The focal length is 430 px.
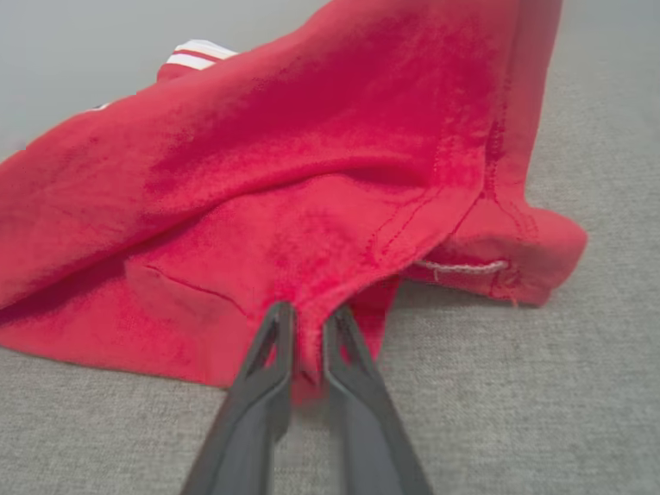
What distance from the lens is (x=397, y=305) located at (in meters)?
0.141

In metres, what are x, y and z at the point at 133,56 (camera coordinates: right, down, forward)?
(-0.277, -0.269, 0.579)

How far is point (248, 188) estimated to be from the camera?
13.0 cm

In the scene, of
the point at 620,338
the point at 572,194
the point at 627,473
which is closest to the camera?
the point at 627,473

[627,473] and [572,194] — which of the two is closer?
[627,473]

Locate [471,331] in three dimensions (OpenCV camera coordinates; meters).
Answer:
(0.041, 0.025, 0.130)

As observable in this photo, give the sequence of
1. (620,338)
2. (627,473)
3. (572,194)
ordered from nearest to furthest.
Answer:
(627,473) → (620,338) → (572,194)

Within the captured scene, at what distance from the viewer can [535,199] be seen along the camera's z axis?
0.548ft

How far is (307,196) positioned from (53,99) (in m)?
0.687

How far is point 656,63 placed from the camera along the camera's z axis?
23.8 centimetres

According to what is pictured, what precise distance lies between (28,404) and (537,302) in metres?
0.170

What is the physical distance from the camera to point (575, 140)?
0.631 ft

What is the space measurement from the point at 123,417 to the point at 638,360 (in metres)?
0.148

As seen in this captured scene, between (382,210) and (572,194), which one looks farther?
(572,194)

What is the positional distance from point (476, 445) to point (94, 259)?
125 mm

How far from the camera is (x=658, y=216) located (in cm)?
15.1

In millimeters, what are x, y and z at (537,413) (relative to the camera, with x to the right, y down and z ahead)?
(52, 42, 112)

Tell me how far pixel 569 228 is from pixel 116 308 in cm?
14.2

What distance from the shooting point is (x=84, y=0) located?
52.5 cm

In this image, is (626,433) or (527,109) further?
(527,109)

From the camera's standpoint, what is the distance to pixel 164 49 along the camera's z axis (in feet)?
1.865

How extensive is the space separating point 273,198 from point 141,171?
0.131 ft

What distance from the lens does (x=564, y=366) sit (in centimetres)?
11.9
